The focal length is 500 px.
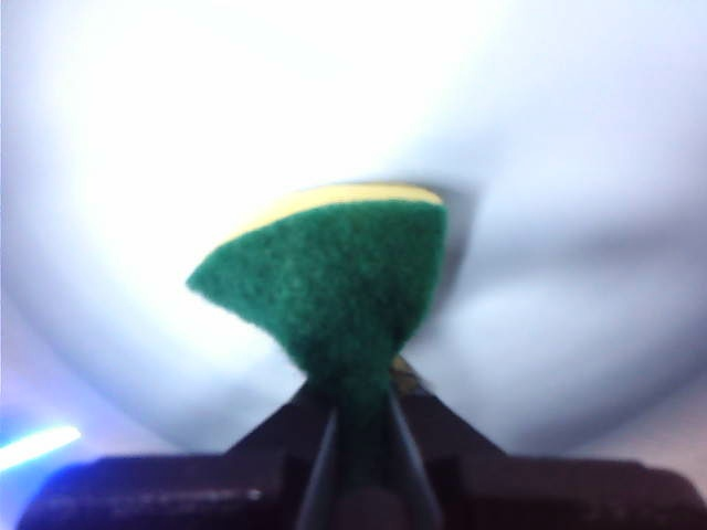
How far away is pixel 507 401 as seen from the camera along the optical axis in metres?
0.172

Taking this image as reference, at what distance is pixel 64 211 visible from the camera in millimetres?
155

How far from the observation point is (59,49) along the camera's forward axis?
0.138 m

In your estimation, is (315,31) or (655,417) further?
(655,417)

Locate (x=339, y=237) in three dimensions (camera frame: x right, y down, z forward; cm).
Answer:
(-0.5, -0.6, 11.7)

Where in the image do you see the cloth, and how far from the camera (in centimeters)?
(337, 292), 11.5 centimeters

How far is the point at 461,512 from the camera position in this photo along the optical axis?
0.062m

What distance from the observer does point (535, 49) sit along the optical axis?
0.440ft

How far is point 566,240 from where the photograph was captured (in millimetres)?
153

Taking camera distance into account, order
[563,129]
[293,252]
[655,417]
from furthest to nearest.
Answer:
1. [655,417]
2. [563,129]
3. [293,252]

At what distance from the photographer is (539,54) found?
0.135 meters

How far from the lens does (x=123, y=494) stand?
0.174 ft

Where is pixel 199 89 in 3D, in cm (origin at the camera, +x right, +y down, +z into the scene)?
(-4.6, -4.9, 14.2)

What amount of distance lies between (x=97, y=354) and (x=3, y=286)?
3.7 cm

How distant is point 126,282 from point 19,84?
2.55 inches

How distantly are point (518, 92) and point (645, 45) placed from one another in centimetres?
3.4

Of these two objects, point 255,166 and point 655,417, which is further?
point 655,417

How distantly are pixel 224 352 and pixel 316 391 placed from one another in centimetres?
7.1
